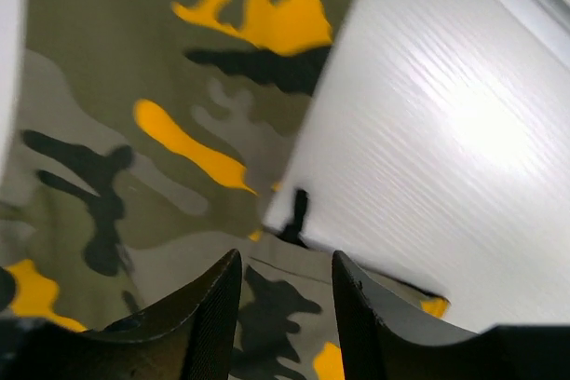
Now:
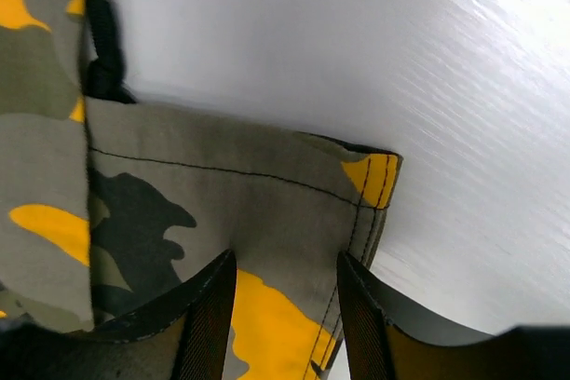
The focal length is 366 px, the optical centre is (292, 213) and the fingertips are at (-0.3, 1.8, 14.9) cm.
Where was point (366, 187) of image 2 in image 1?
[429, 311]
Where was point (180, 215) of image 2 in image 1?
[311, 306]
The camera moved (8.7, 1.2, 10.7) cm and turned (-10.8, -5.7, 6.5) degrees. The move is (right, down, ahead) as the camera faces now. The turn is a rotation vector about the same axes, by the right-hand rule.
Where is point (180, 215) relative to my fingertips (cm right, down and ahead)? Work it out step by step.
Same point in image 1: (311, 306)
Lens distortion: small
Corrected for the turn = (311, 306) rotated by (10.8, 5.7, -6.5) degrees = (353, 231)
Shift in x = 353 - 180 = 173 px
Pixels from centre = 353 - 292 = 61 px
Depth = (focal length * move right - pixels from centre * move ahead) / shift = (366 * 8.7 - 61 * 10.7) / 173 = (3184.2 - 652.7) / 173 = 2531.5 / 173 = 14.6 cm
Right of the camera = (x - centre x) * depth / focal length = (180 - 292) * 14.6 / 366 = -4.5 cm
Down from the camera = (y - centre y) * depth / focal length = (215 - 213) * 14.6 / 366 = 0.1 cm
From the fingertips = (right, down, depth) - fingertips = (-4.5, 0.1, 14.6) - (-0.3, 1.8, 14.9) = (-4.2, -1.7, -0.3) cm
Between the fingers? maybe
